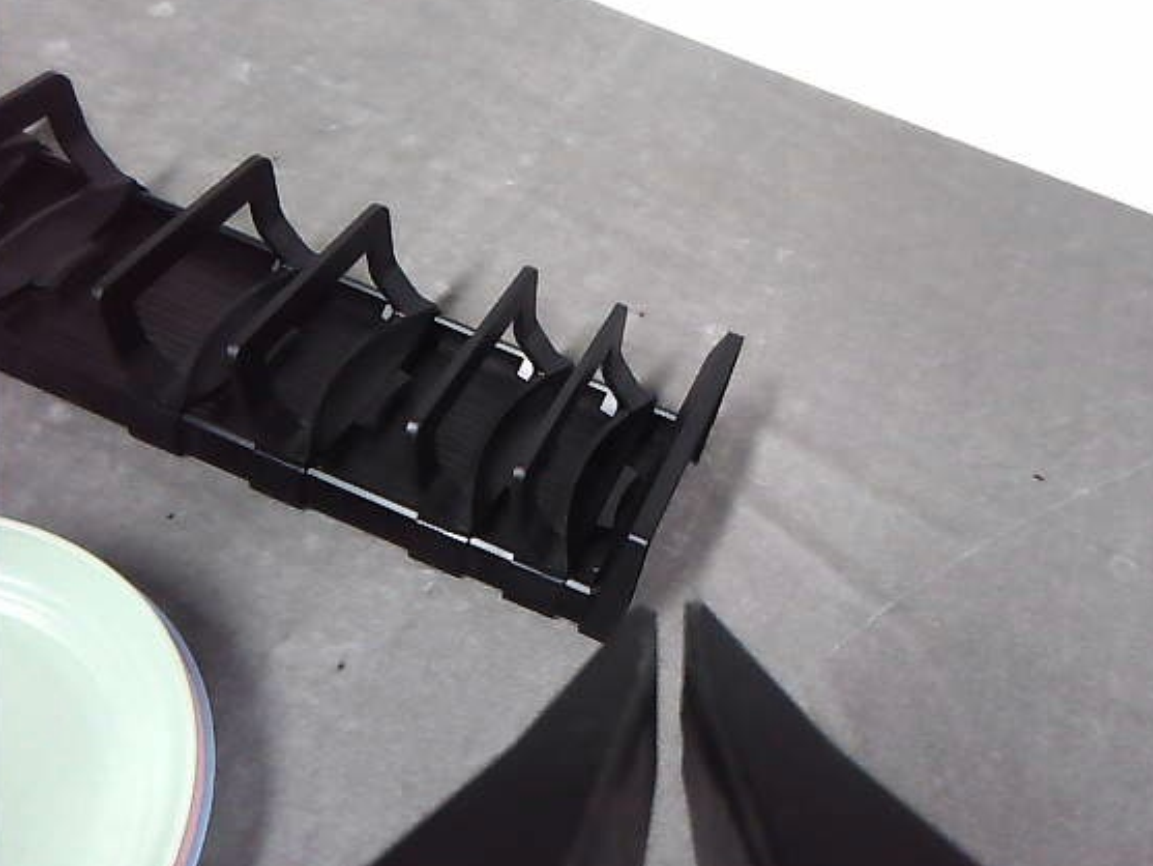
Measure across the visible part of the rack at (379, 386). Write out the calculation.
Physical span: about 12.9 cm
Edge pixels: (261, 492), (371, 206)
Span in the image = sqrt((371 - 261)^2 + (492 - 206)^2) = 306 px
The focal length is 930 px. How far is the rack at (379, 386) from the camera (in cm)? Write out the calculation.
Depth = focal length * physical span / span in the image = 930 * 12.9 / 306 = 39.2 cm
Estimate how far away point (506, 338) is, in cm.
45.9
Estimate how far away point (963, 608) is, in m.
0.427
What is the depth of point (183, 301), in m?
0.414
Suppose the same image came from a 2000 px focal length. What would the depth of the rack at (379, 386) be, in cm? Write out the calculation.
Depth = focal length * physical span / span in the image = 2000 * 12.9 / 306 = 84.3 cm
